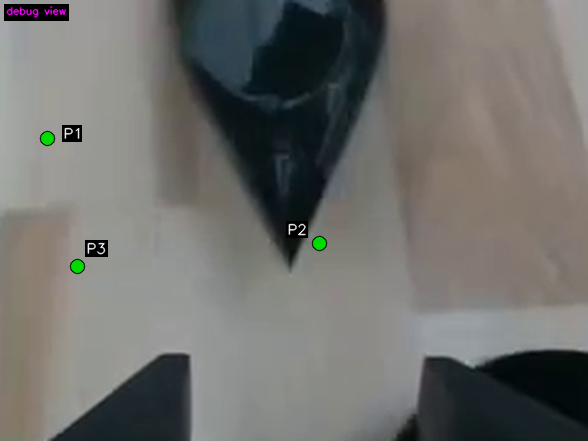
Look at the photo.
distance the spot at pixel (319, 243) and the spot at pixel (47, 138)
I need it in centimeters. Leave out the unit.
6.6
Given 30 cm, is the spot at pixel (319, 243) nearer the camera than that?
Yes
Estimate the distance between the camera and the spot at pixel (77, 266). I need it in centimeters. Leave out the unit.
16.5
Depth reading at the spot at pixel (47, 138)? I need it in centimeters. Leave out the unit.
17.7
